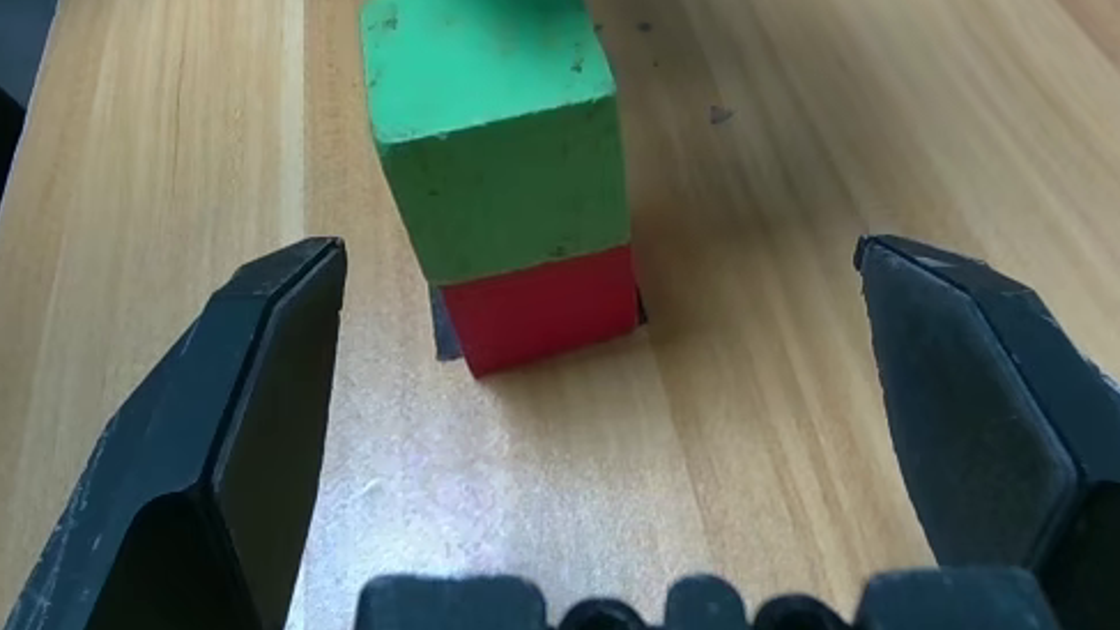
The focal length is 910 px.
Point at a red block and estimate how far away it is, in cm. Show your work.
Pixel: (516, 316)
Edges: (456, 333), (635, 291)
Size in pixels = √((635 − 456)² + (333 − 291)²) = 184 px
Actual size ≈ 3.9 cm
Depth = focal length × actual size / size in pixels = 910 × 3.9 / 184 = 19.3 cm
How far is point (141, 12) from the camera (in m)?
0.312
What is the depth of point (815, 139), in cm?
23.7
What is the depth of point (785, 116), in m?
0.243
